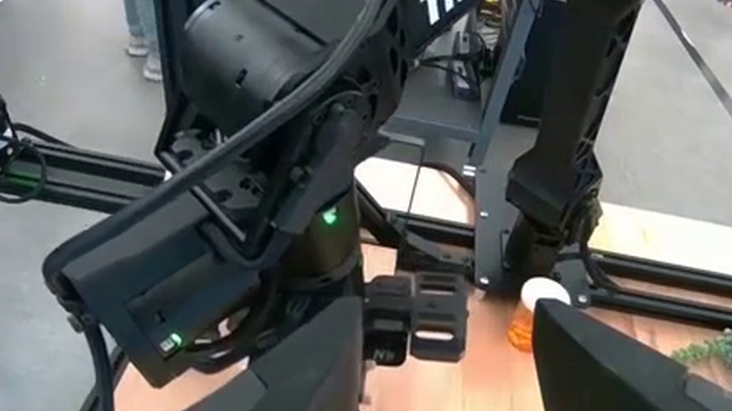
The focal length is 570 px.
What's the z-distance of pixel (614, 155) from the camera? -> 2.28m
Give me the range from the camera to pixel (525, 26). -> 2.06m
Does pixel (133, 133) or pixel (675, 94) sit farther from the camera? -> pixel (675, 94)
distance camera pixel (516, 180) -> 0.53m
If you measured straight from pixel (516, 180) to pixel (133, 133) with a ruler, what would you get? -> 1.97m
Range to pixel (32, 115)? -> 2.21m
How far does pixel (293, 171) lie from the point of view of this shot? -> 0.22m
